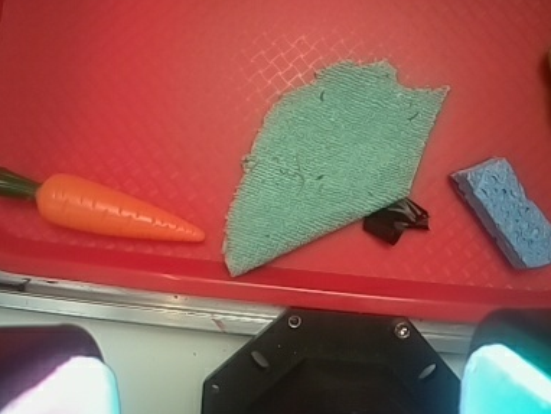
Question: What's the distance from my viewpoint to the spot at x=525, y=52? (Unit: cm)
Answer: 28.1

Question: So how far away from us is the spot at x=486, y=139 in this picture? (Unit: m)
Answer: 0.282

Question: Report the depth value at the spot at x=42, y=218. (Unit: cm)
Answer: 29.0

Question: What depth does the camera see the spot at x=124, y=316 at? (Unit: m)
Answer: 0.292

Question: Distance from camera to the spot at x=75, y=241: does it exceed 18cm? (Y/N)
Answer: Y

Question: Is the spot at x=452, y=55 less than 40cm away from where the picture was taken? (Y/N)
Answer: Y

